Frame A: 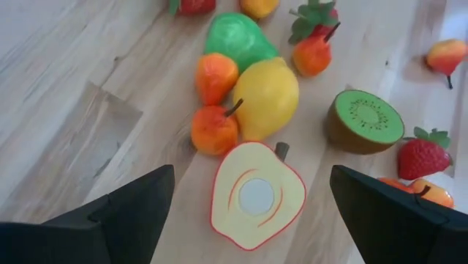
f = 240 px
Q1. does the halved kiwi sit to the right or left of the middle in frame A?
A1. Right.

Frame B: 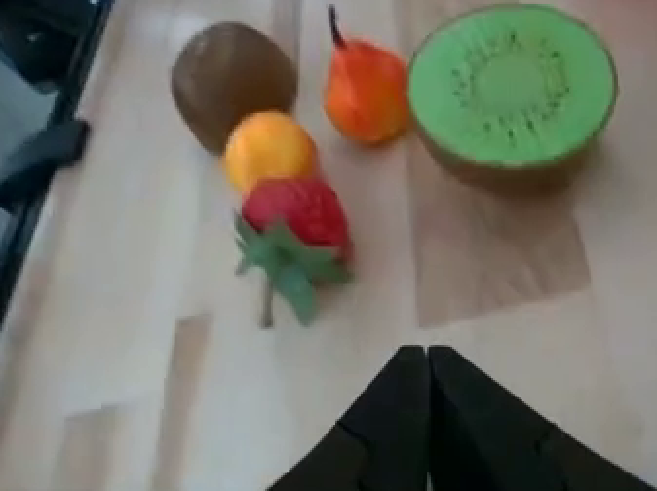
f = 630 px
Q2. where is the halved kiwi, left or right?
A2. Right.

